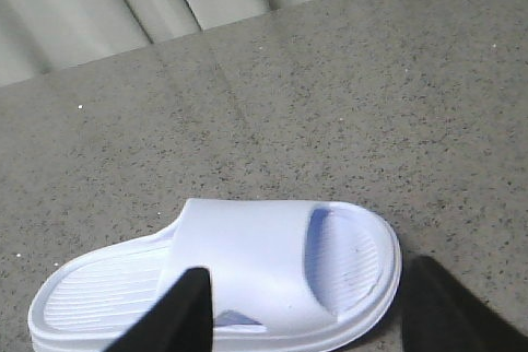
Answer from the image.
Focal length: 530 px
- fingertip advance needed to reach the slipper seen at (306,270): 143 millimeters
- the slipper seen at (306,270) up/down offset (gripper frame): down by 85 millimeters
